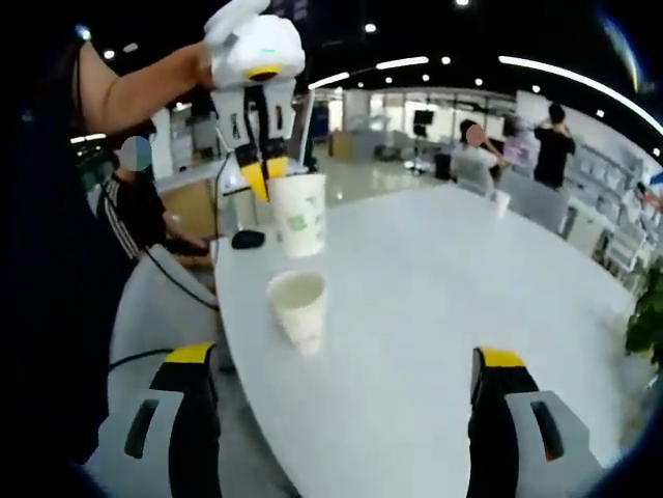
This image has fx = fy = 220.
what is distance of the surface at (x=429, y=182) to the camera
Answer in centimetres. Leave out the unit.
393

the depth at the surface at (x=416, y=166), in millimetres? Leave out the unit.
4469

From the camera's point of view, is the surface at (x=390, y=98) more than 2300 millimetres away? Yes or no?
Yes

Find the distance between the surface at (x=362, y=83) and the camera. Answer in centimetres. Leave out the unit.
443

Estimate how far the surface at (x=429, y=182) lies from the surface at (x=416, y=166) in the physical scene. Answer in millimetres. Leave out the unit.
768

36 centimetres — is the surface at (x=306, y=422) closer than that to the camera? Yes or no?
Yes

